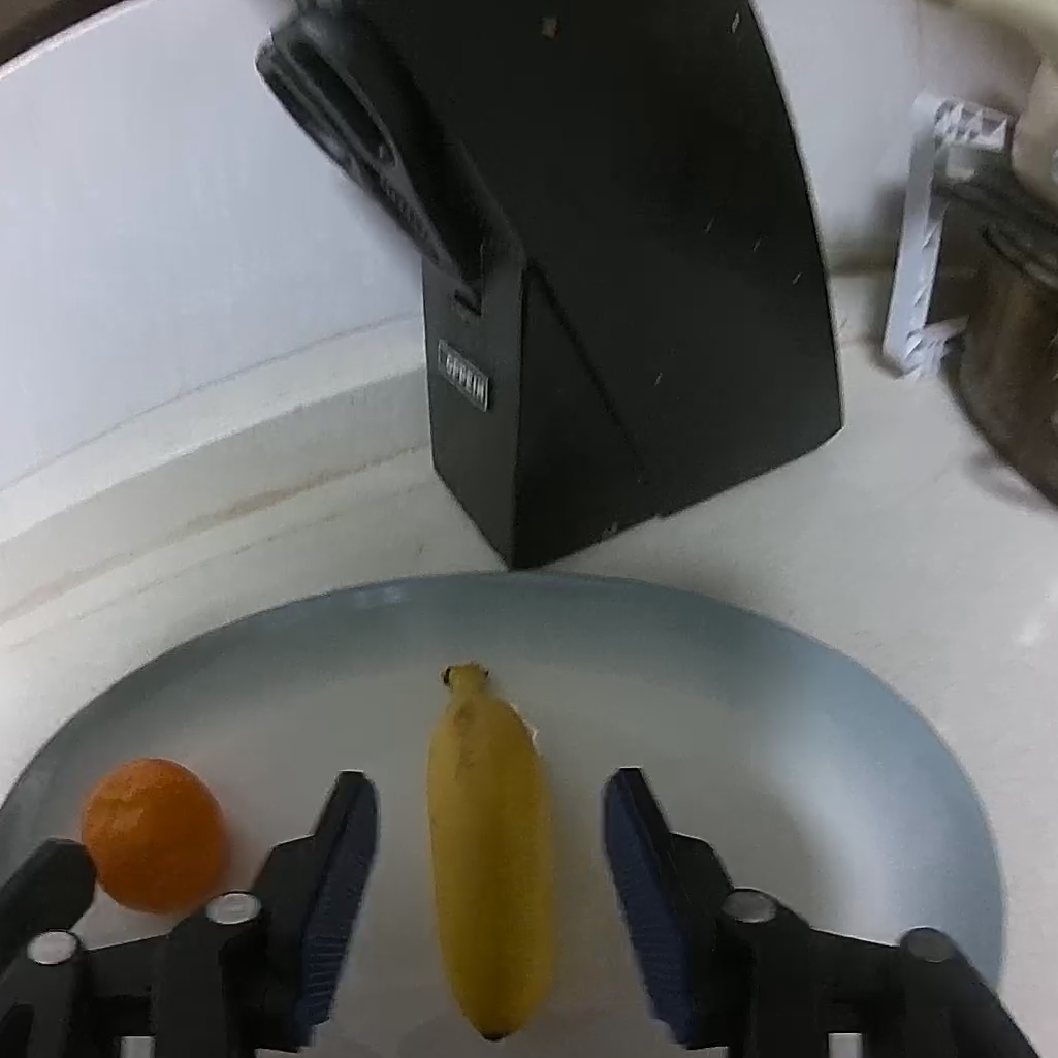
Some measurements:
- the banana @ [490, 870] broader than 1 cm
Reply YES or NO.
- YES
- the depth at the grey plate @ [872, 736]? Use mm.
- 151 mm
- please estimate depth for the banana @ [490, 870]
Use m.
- 0.142 m
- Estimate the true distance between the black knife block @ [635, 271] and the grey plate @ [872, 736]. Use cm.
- 14.6 cm
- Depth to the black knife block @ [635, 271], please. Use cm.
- 15.9 cm
